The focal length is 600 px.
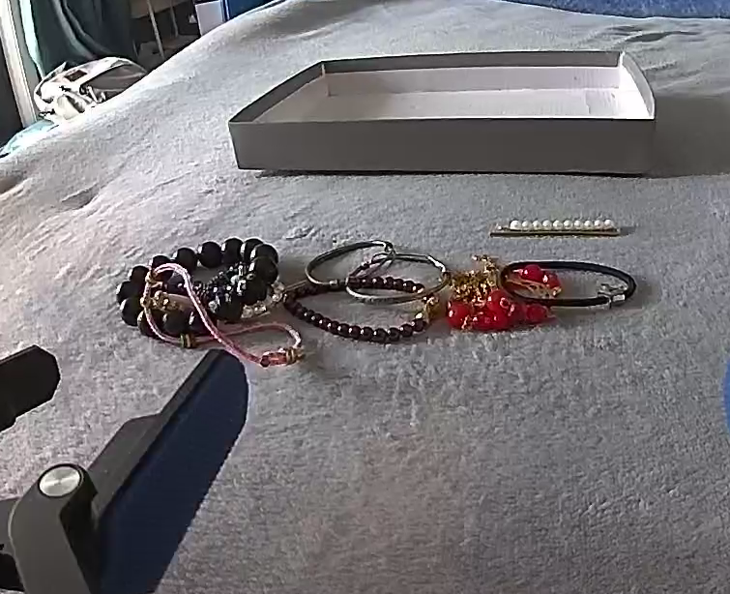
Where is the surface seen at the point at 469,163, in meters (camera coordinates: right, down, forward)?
(0.066, -0.085, 0.369)

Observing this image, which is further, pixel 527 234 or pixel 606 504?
pixel 527 234

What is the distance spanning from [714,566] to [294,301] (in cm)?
21.0

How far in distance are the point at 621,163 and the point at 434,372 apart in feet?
0.67

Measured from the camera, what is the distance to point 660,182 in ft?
1.08

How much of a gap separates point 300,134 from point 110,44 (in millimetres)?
2084

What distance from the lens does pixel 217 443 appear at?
10.5 centimetres

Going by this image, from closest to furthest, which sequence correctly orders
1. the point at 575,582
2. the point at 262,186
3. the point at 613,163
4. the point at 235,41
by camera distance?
the point at 575,582 < the point at 613,163 < the point at 262,186 < the point at 235,41

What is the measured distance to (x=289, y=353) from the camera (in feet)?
0.83

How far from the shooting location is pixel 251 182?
419 mm

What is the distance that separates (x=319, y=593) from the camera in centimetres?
15.9

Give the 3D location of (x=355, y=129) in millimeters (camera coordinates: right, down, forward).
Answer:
(-8, -108, 377)

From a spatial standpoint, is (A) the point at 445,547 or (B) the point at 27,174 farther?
(B) the point at 27,174

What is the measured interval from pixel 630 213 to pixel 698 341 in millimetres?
115

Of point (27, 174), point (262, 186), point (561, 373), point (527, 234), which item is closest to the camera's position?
point (561, 373)

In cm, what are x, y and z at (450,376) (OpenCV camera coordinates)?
(3.2, 3.1, 22.8)

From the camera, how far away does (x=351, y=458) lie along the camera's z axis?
0.20 m

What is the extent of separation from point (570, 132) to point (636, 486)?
23.7 cm

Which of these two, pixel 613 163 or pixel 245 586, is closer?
pixel 245 586

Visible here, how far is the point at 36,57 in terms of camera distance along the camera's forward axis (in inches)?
69.90

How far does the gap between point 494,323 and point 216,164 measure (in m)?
0.29

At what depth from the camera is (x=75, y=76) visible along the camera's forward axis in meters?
1.74

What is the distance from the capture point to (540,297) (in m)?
0.25
